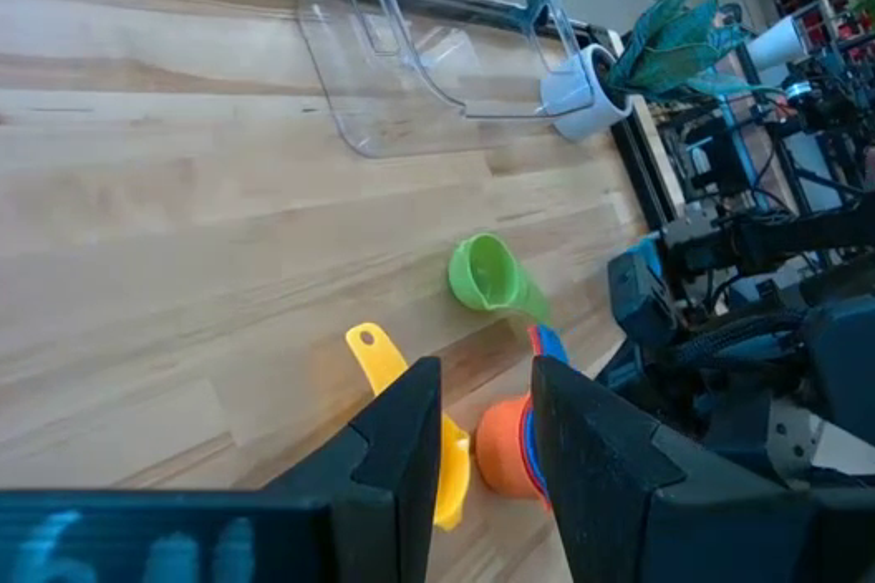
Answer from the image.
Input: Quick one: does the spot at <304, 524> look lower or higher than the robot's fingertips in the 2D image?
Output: The spot at <304, 524> is lower in the 2D image.
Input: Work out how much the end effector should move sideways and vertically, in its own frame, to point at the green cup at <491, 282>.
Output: Go 31 mm to the right and 103 mm down.
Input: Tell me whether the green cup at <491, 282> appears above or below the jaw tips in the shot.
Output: The green cup at <491, 282> appears above the jaw tips in the shot.
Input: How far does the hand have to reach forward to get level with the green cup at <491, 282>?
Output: Close to 360 mm.
